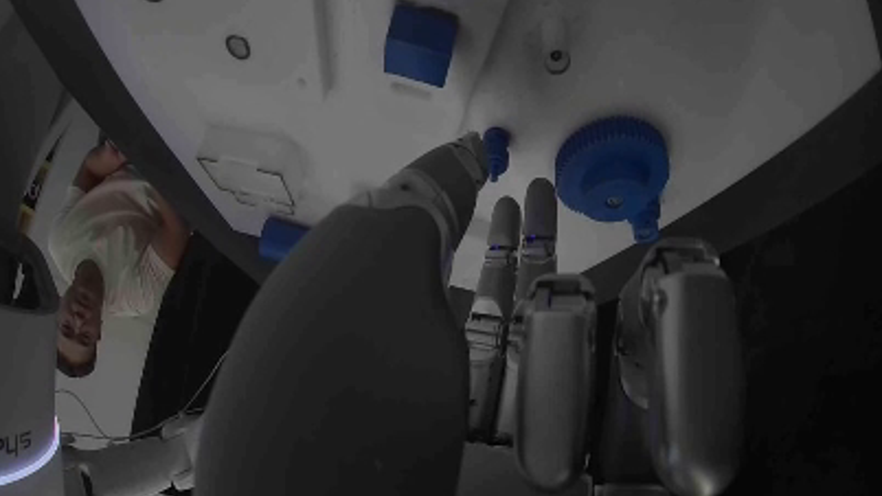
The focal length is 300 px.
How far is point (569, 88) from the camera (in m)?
0.11
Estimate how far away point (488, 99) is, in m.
0.12
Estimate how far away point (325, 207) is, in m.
0.24
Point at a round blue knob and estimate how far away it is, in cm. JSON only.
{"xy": [611, 167], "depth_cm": 12.1}
